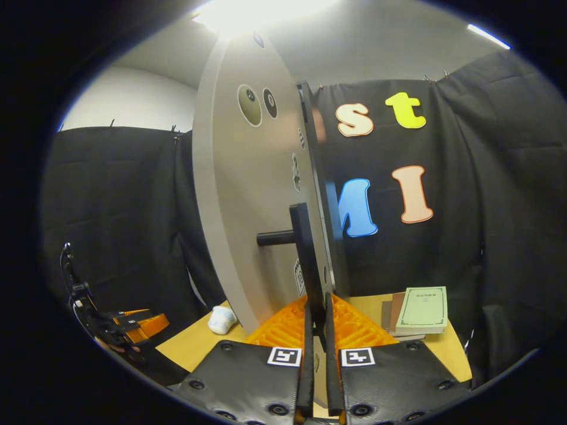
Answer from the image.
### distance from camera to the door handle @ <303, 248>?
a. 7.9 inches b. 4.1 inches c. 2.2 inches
b. 4.1 inches

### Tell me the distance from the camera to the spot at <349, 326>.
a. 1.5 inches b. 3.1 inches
b. 3.1 inches

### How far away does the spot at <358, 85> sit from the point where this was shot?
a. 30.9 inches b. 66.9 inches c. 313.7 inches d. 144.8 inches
a. 30.9 inches

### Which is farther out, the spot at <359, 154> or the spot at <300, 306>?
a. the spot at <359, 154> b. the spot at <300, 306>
a. the spot at <359, 154>

